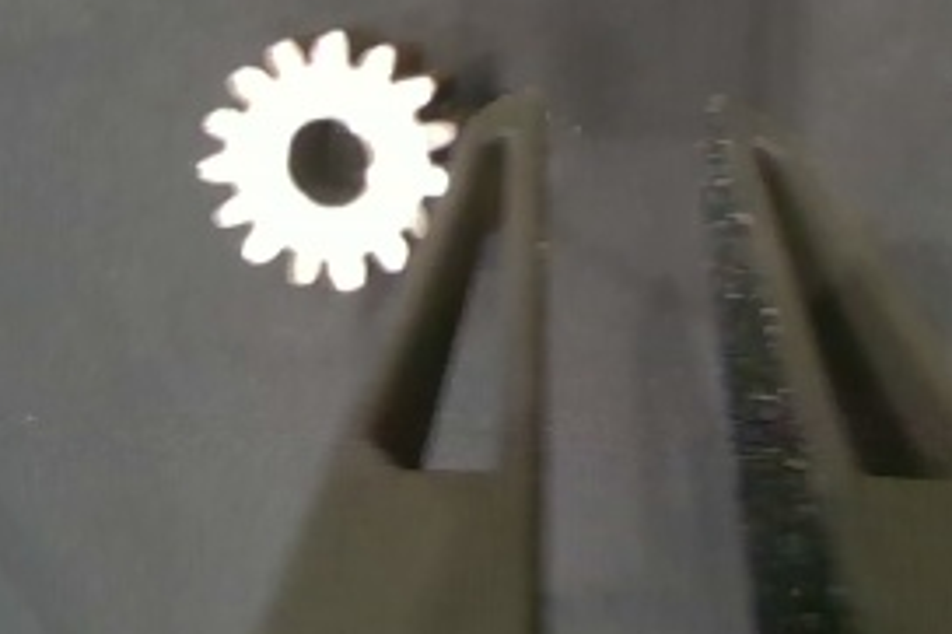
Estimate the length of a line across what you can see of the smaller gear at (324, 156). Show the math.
Real size ≈ 4.5 cm
Edges: (267, 262), (384, 46)
Apparent size = √((384 − 267)² + (262 − 46)²) = 246 px
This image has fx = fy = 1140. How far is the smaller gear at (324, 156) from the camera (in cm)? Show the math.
Distance from the camera = focal length × real size / apparent size = 1140 × 4.5 / 246 = 20.9 cm
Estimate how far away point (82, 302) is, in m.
0.223
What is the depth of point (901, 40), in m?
0.205
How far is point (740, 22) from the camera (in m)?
0.206
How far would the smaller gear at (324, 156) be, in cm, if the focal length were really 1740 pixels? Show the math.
Distance from the camera = focal length × real size / apparent size = 1740 × 4.5 / 246 = 31.8 cm
